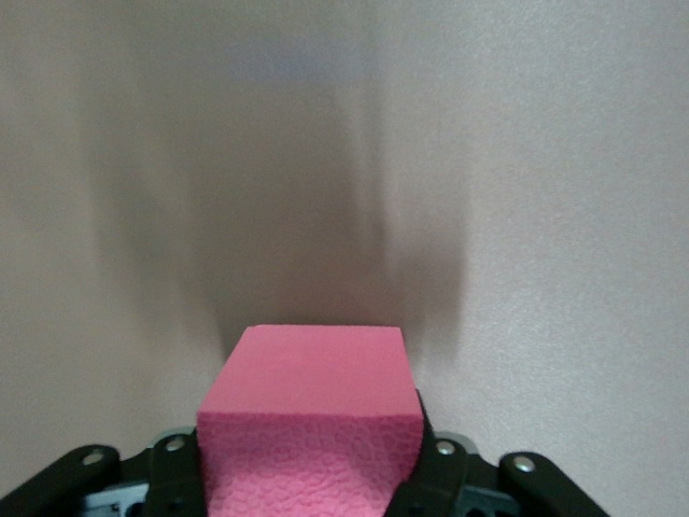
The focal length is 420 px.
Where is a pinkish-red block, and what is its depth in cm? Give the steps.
Pixel: (309, 419)
Endpoints: (197, 421), (422, 421)
Span in the image = 422 - 197 = 225 px
Actual span ≈ 6.0 cm
Distance from the camera = focal length * actual span / span in the image = 420 * 6.0 / 225 = 11.2 cm
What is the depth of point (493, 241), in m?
0.151
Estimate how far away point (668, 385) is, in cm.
15.2
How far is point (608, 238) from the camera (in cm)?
14.5
